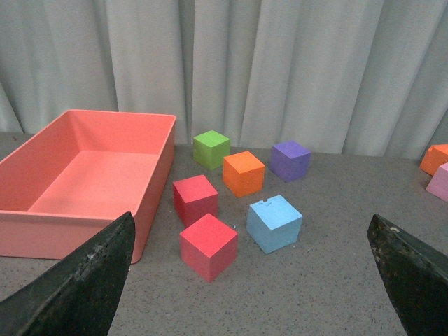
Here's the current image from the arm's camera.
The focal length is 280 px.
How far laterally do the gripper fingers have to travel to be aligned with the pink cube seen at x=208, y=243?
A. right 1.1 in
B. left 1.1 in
B
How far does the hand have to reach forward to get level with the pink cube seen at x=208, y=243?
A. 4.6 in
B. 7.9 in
B
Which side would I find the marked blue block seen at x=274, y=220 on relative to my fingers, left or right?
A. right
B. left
A
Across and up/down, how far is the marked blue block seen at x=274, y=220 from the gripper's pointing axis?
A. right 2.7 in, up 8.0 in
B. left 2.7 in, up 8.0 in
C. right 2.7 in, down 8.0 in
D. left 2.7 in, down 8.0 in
C
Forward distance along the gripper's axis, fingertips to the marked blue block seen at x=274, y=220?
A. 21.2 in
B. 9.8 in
B
